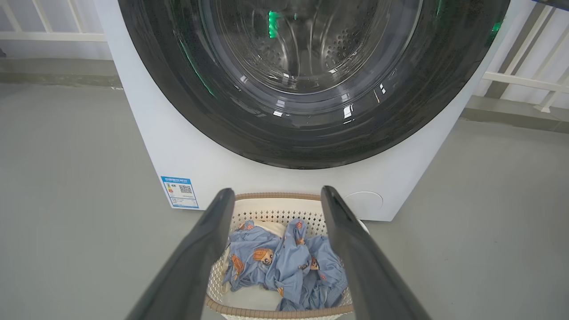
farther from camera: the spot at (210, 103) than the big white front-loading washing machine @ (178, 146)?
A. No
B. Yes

A

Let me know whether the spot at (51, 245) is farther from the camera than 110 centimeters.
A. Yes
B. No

B

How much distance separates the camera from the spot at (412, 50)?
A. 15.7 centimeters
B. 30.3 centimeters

B

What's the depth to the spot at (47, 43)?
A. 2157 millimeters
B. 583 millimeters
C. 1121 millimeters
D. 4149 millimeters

C

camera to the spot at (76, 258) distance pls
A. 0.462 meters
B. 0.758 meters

A

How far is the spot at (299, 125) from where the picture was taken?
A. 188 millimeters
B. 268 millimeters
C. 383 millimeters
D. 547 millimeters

C

